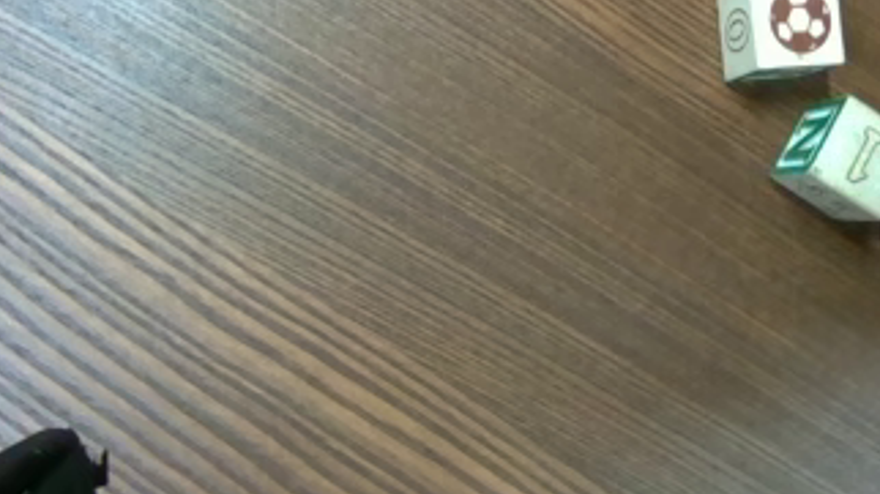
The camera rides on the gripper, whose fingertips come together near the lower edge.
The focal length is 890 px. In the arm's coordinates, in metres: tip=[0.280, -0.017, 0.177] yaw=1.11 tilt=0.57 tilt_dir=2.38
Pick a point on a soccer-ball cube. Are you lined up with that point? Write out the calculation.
Soccer-ball cube: at (782, 31)
Going straight down, the gripper lands at: (417, 322)
Gap right in the image ~ 0.110 m
Gap up in the image ~ 0.091 m
Image right, in the arm's axes = (cos(yaw), sin(yaw)) = (cos(1.11), sin(1.11)) = (0.445, 0.896)
Image up, in the arm's axes = (-sin(yaw), cos(yaw)) = (-0.896, 0.445)
Move = gap right * image right + gap up * image up = 0.110 * (0.445, 0.896) + 0.091 * (-0.896, 0.445) = (-0.033, 0.139) m
Target = tip + move = (0.280, -0.017) + (-0.033, 0.139) = (0.247, 0.122) m
Length of the move = sqrt((-0.033)**2 + 0.139**2) = 0.143 m
Lined up (within 0.02 m)? 0.143 >= 0.02, so no
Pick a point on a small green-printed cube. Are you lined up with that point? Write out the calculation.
Small green-printed cube: at (848, 154)
Going straight down, the gripper lands at: (417, 322)
Gap right in the image ~ 0.132 m
Gap up in the image ~ 0.054 m
Image right, in the arm's axes = (cos(yaw), sin(yaw)) = (cos(1.11), sin(1.11)) = (0.445, 0.896)
Image up, in the arm's axes = (-sin(yaw), cos(yaw)) = (-0.896, 0.445)
Move = gap right * image right + gap up * image up = 0.132 * (0.445, 0.896) + 0.054 * (-0.896, 0.445) = (0.010, 0.142) m
Target = tip + move = (0.280, -0.017) + (0.010, 0.142) = (0.290, 0.125) m
Length of the move = sqrt(0.010**2 + 0.142**2) = 0.142 m
Lined up (within 0.02 m)? 0.142 >= 0.02, so no
